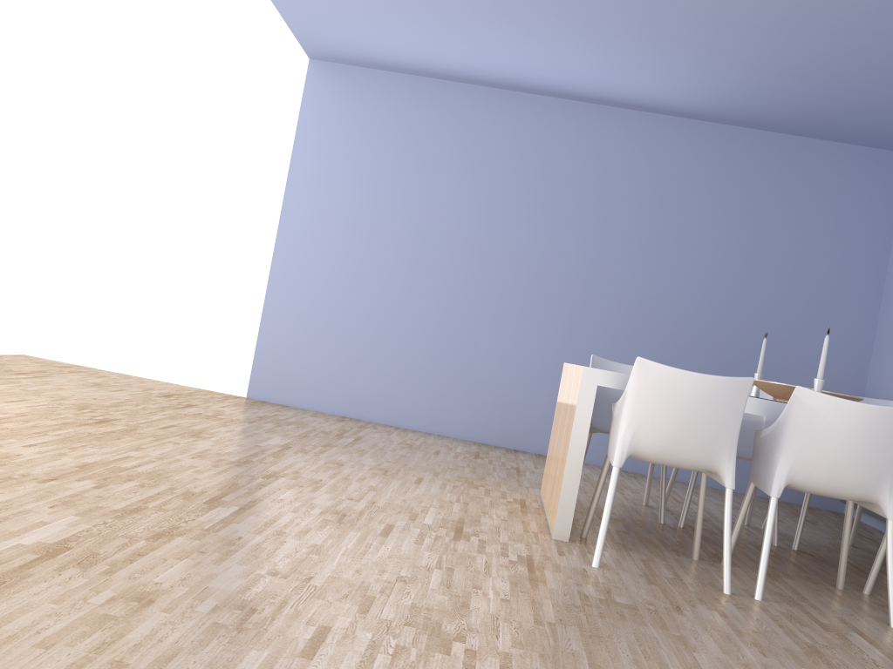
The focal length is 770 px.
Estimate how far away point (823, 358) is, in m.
3.184
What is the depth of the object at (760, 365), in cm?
396.5
